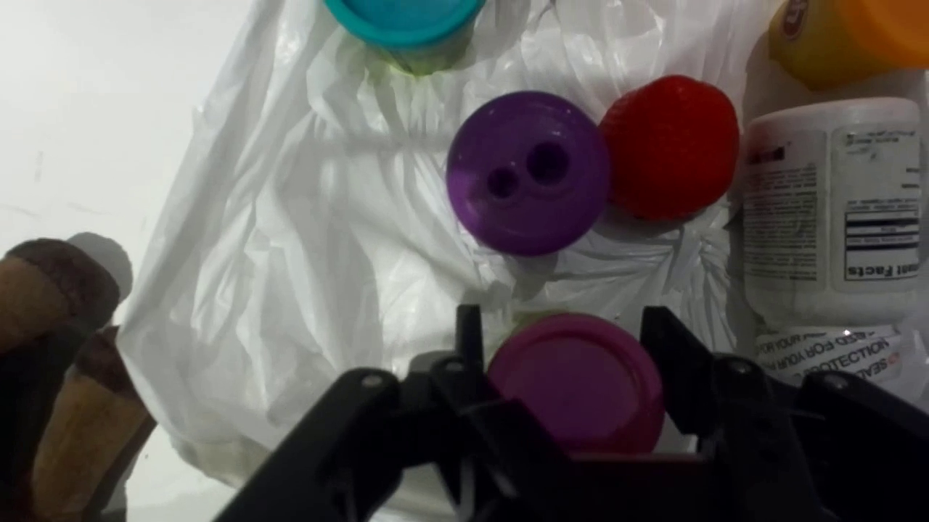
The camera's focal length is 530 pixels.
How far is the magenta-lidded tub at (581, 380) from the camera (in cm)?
13.7
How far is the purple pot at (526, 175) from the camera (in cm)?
14.1
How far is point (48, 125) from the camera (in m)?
0.203
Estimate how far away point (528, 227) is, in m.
0.142
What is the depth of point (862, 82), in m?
0.176
